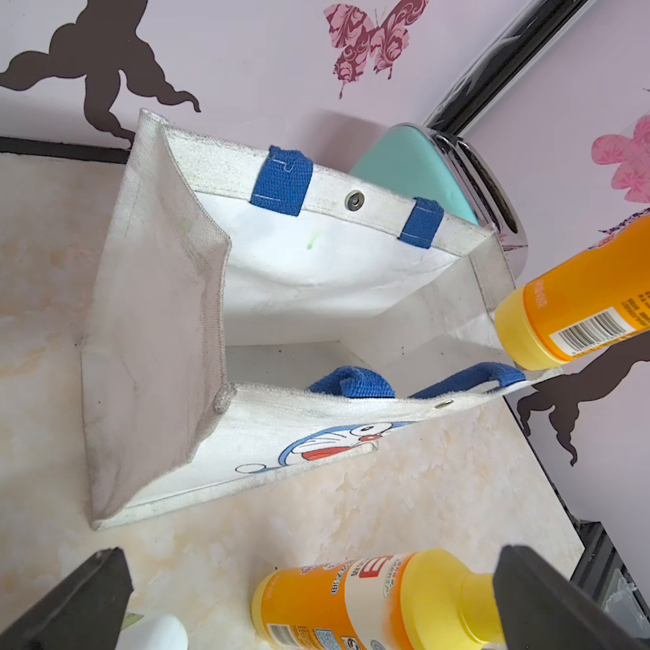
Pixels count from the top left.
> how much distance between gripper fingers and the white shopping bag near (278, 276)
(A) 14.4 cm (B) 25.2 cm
B
